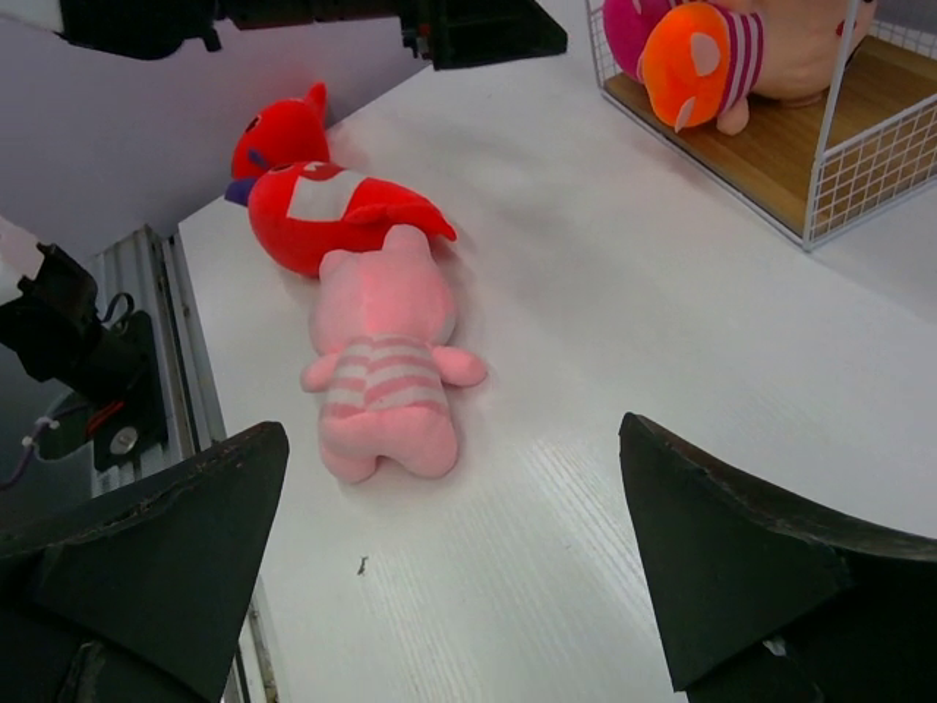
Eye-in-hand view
Input: tool tip to the pink plush at column 382, row 322, distance please
In m, please. Round it.
Output: 0.27
